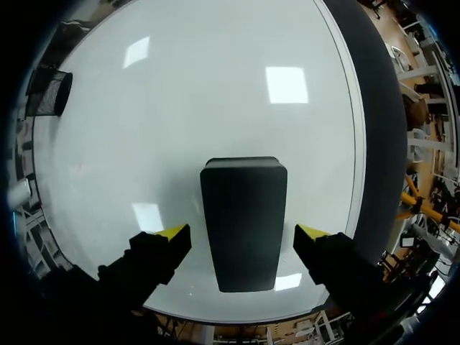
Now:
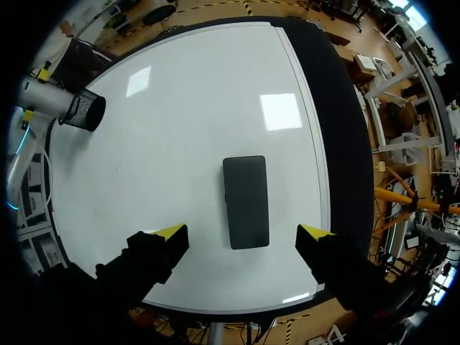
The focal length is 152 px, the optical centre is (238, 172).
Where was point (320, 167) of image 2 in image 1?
[357, 164]
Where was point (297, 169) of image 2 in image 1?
[329, 165]
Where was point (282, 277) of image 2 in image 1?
[290, 290]
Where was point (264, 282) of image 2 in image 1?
[268, 296]
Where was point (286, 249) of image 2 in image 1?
[299, 266]
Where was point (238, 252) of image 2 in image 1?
hidden
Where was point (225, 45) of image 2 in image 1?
out of view
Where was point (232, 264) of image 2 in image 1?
hidden
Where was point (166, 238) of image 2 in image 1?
on the gripper
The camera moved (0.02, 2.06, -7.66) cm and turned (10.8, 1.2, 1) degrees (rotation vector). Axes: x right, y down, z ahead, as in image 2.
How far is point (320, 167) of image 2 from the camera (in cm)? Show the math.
In image 1: (357, 164)
Lens distortion: too large to triangulate
Depth ~ 20.1 cm
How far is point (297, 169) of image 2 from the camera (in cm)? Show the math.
In image 1: (329, 165)
Lens distortion: too large to triangulate
Depth ~ 20.1 cm
